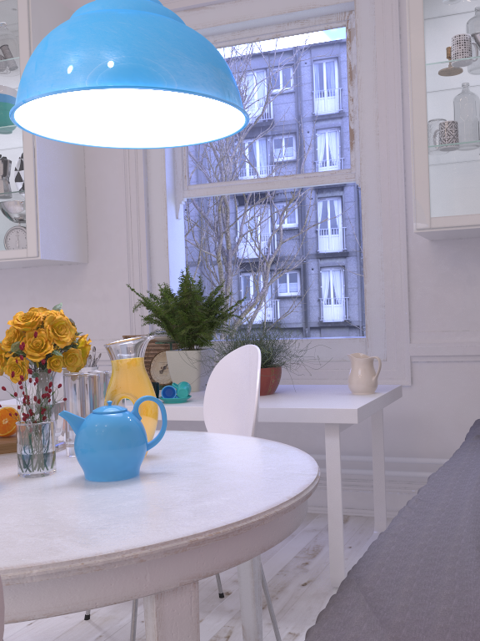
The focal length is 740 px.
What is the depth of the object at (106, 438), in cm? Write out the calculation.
Edge pixels: (59, 414), (166, 414)
True span ~ 20.8 cm
Span in the image = 166 - 59 = 107 px
Depth = focal length * true span / span in the image = 740 * 20.8 / 107 = 143.9 cm
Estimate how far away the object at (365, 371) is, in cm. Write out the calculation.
Edge pixels: (364, 354), (364, 394)
True span ~ 15.4 cm
Span in the image = 394 - 354 = 40 px
Depth = focal length * true span / span in the image = 740 * 15.4 / 40 = 284.9 cm
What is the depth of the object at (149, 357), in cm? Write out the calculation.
Edge pixels: (125, 335), (158, 383)
True span ~ 27.0 cm
Span in the image = sqrt((158 - 125)**2 + (383 - 335)**2) = 58 px
Depth = focal length * true span / span in the image = 740 * 27.0 / 58 = 344.5 cm
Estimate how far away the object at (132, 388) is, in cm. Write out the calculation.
Edge pixels: (138, 336), (148, 442)
True span ~ 23.3 cm
Span in the image = sqrt((148 - 138)**2 + (442 - 336)**2) = 106 px
Depth = focal length * true span / span in the image = 740 * 23.3 / 106 = 162.7 cm
